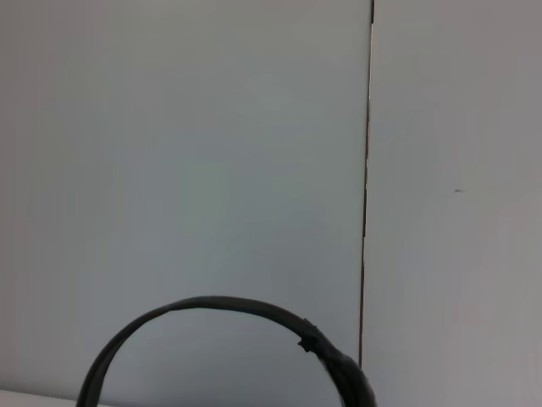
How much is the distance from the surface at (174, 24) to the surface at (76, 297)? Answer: About 11.0 inches.
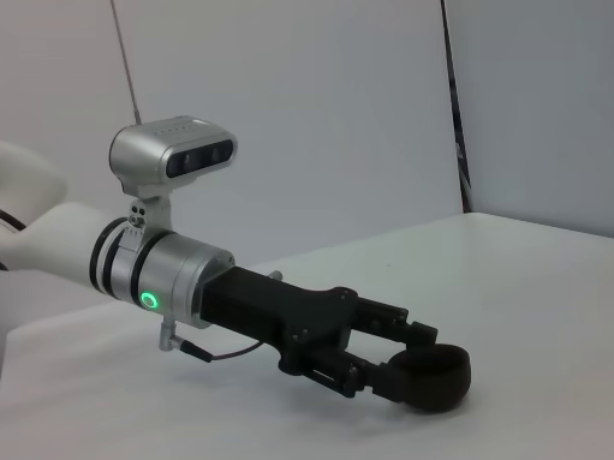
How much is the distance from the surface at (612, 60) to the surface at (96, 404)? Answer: About 21.9 inches.
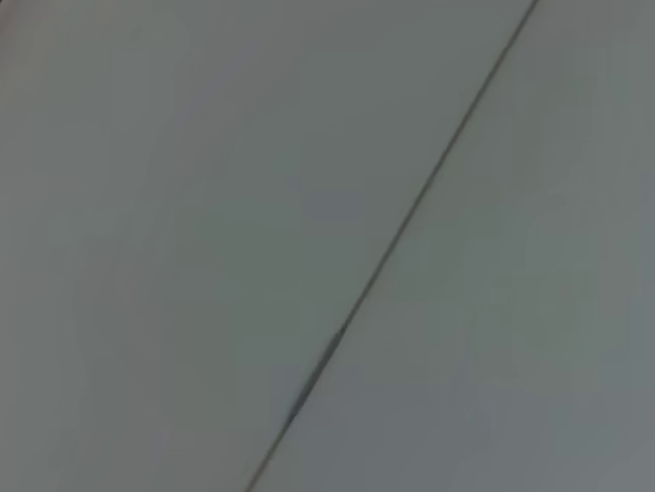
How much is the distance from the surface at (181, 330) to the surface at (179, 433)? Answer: About 2.1 inches.
